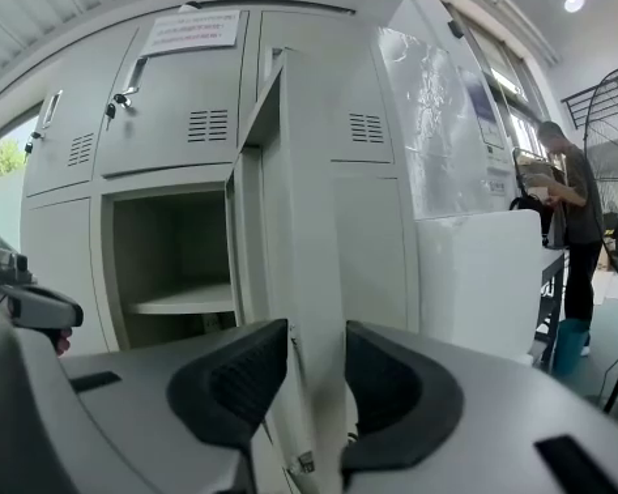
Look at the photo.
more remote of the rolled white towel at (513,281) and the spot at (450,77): Not found
